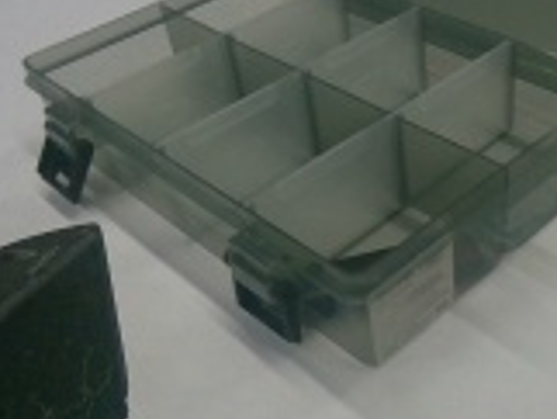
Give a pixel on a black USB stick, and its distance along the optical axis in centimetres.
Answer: This image doesn't seem to have a black USB stick in it.
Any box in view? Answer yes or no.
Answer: Yes.
